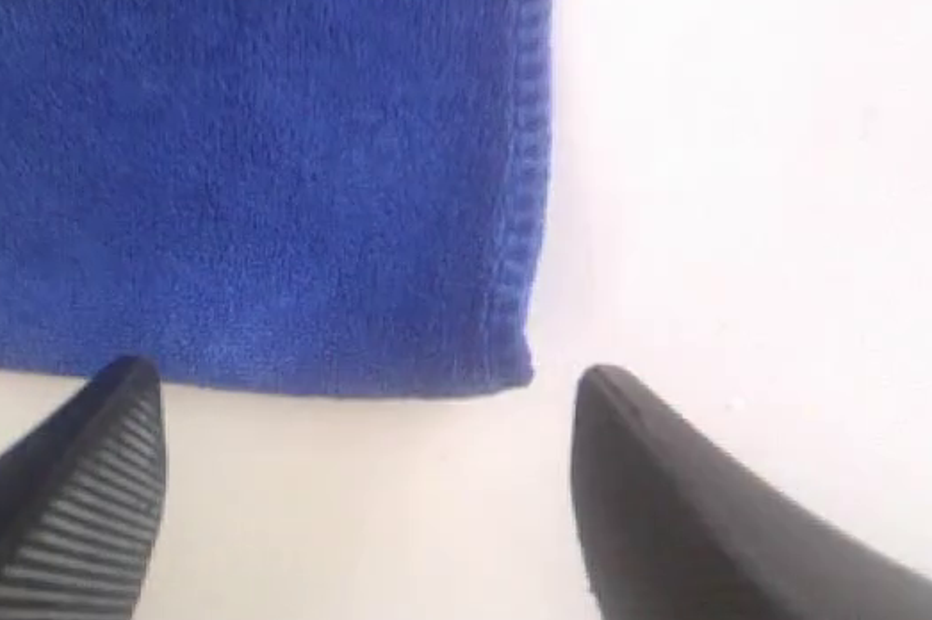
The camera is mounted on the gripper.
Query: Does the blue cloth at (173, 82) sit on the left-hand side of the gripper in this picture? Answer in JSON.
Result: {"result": true}
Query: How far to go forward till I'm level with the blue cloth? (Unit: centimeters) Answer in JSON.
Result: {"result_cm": 4.4}
